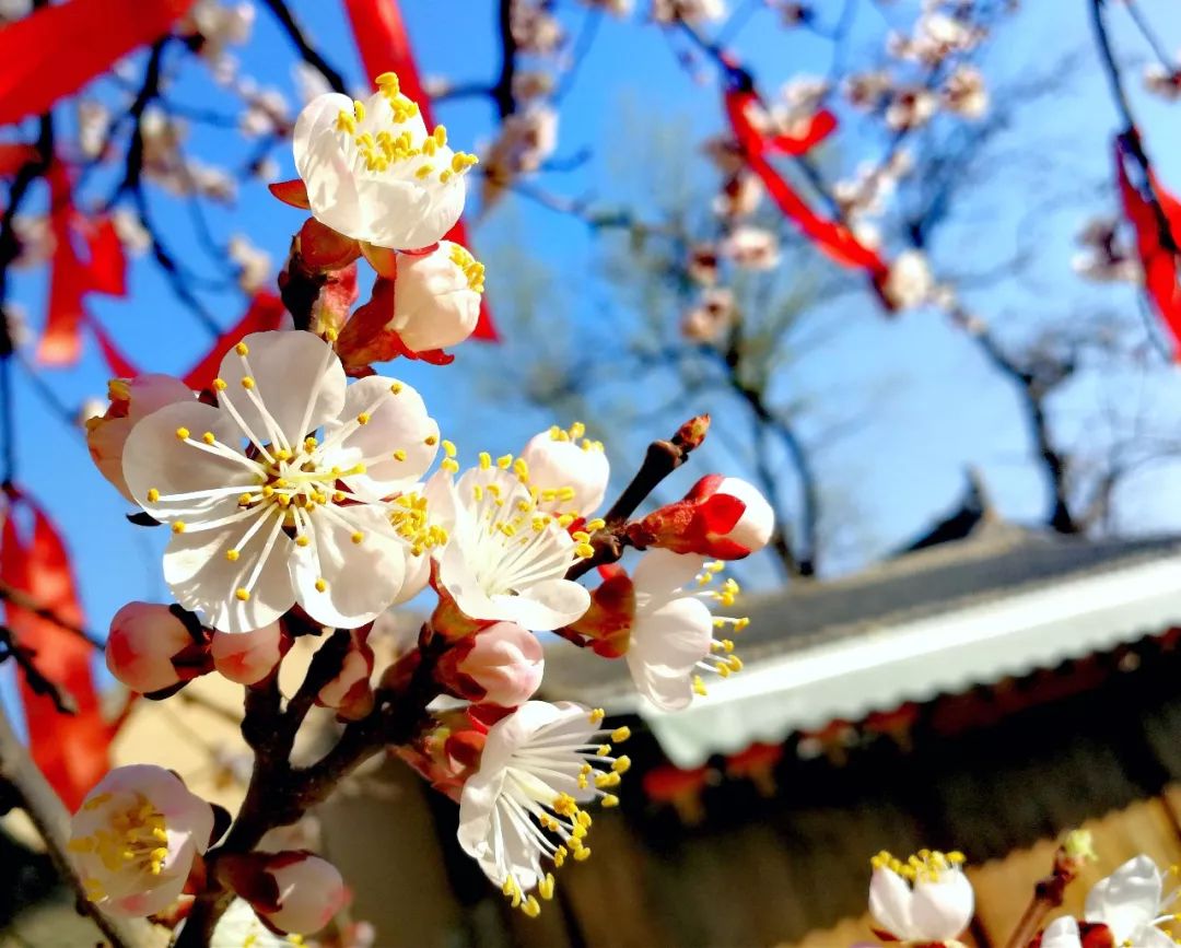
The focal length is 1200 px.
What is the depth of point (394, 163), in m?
0.113
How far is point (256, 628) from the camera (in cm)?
9.9
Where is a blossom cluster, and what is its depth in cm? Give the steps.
Pixel: (388, 534)
Endpoints: (341, 905), (377, 79)
Size in pixels = sqrt((377 - 341)^2 + (905 - 79)^2) = 827 px
Real size ≈ 7.4 cm
Depth = focal length * real size / size in pixels = 1200 * 7.4 / 827 = 10.7 cm
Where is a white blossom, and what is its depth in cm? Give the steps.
Pixel: (281, 486)
Endpoints: (182, 604), (375, 376)
Size in pixels = sqrt((375 - 182)^2 + (604 - 376)^2) = 299 px
Real size ≈ 2.6 cm
Depth = focal length * real size / size in pixels = 1200 * 2.6 / 299 = 10.4 cm
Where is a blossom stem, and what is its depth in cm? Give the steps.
Pixel: (640, 491)
Endpoints: (574, 578), (700, 414)
Size in pixels = sqrt((700 - 574)^2 + (578 - 414)^2) = 207 px
Real size ≈ 2.0 cm
Depth = focal length * real size / size in pixels = 1200 * 2.0 / 207 = 11.6 cm
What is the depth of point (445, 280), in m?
0.107
